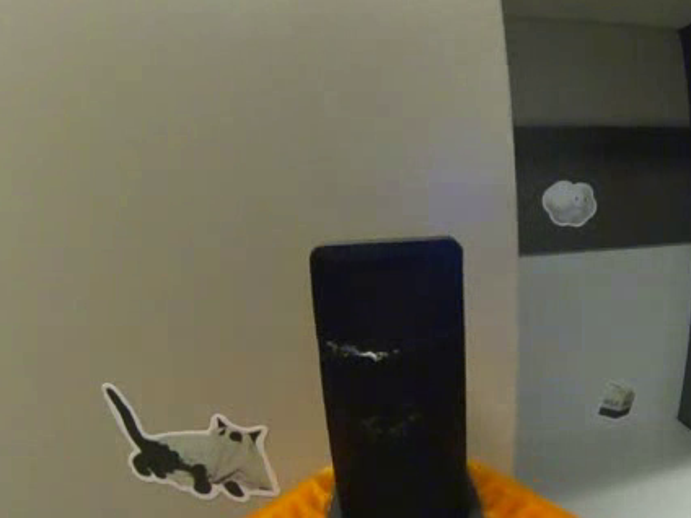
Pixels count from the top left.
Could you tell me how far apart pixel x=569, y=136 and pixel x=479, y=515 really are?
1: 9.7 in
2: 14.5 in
2
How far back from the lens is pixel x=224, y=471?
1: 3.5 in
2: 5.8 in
2
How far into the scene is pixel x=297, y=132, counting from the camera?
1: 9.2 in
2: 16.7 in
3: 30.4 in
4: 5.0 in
4
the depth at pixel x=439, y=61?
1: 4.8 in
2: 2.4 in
1
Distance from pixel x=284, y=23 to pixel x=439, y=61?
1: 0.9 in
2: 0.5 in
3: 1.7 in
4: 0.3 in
3
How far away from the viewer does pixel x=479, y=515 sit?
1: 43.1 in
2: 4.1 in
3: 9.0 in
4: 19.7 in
2
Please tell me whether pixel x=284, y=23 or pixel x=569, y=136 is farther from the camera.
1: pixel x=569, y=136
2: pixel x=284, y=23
1
